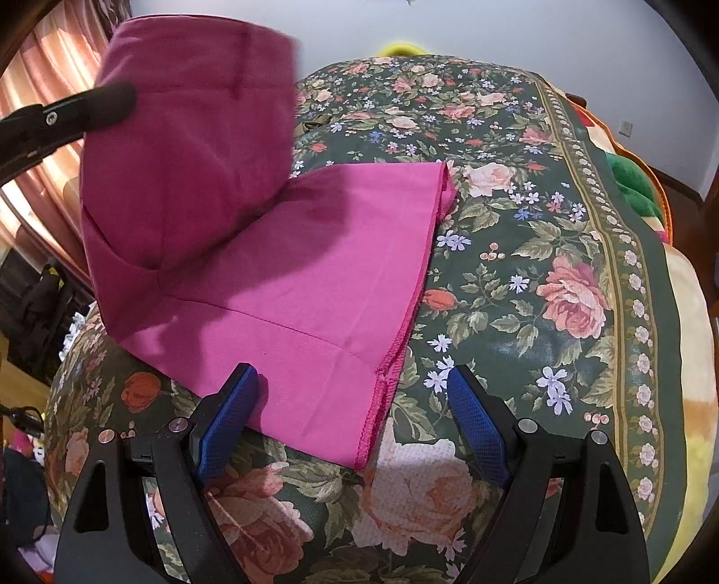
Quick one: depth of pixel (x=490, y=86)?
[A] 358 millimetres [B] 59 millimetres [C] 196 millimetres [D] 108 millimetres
A
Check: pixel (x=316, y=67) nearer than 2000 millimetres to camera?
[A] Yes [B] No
A
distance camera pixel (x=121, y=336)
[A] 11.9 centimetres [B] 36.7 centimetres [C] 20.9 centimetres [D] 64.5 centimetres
A
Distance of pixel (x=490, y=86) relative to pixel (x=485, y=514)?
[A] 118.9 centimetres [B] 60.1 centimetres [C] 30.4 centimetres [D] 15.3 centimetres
B
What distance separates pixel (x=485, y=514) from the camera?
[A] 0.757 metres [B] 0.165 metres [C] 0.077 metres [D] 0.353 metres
C
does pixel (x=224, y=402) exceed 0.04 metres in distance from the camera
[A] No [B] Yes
B
